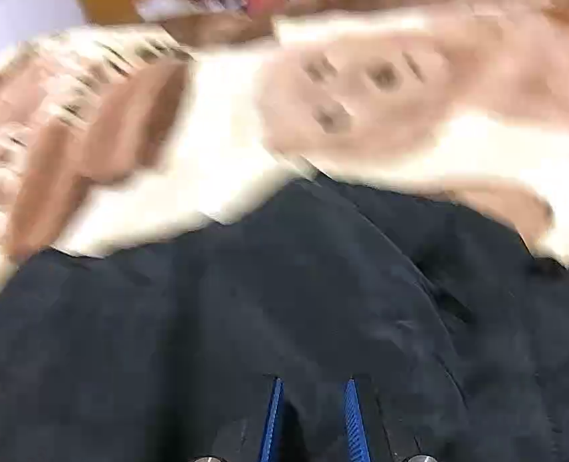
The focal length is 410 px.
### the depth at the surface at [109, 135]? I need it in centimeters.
53.8 cm

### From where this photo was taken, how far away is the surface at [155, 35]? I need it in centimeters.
80.3 cm

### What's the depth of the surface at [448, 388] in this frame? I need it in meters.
0.102 m

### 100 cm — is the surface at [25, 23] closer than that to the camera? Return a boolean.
False

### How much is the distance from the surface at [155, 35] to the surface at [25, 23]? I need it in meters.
1.496 m

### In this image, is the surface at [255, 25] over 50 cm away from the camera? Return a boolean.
True

